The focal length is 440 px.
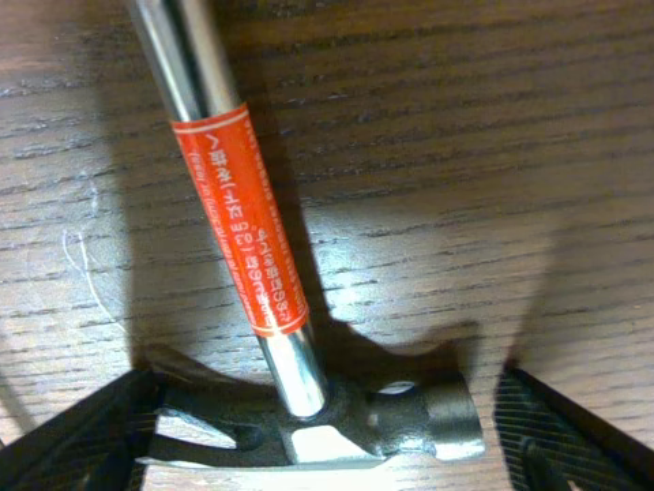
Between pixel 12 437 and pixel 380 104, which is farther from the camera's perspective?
pixel 12 437

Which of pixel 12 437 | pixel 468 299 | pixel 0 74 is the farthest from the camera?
pixel 12 437

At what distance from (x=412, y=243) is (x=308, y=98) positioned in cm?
3.0

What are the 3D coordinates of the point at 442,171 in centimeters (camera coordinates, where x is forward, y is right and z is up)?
(6.9, 1.8, 1.2)

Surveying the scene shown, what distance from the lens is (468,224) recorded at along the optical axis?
0.243ft

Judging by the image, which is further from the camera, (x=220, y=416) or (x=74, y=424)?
(x=220, y=416)

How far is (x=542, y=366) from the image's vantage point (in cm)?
9.2

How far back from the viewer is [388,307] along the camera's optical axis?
8.4cm

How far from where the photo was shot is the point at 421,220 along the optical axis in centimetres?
7.4

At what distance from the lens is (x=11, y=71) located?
61 millimetres

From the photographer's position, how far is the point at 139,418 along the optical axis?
87 mm

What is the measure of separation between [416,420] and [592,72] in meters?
0.07

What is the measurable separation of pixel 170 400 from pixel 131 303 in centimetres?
2.5

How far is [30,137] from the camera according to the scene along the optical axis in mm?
66

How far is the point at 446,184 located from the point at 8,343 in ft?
0.30

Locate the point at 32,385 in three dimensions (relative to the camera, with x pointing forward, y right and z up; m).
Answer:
(0.097, -0.065, -0.031)

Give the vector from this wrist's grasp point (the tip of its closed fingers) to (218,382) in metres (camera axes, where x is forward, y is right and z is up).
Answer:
(0.001, -0.022, 0.005)

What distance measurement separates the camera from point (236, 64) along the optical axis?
0.199 feet

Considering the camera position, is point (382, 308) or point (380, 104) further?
point (382, 308)

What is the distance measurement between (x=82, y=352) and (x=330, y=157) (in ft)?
0.22

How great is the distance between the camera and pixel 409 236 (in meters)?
0.07

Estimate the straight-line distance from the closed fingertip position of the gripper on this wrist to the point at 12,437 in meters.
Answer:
0.08

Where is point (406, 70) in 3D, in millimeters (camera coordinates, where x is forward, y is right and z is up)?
(61, 11, 24)

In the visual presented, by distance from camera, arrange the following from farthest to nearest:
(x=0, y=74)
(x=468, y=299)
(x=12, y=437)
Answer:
1. (x=12, y=437)
2. (x=468, y=299)
3. (x=0, y=74)

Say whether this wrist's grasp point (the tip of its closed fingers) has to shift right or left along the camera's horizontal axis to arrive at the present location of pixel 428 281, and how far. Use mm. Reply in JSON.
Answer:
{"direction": "right", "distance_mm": 20}

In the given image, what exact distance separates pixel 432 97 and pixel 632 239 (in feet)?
0.14
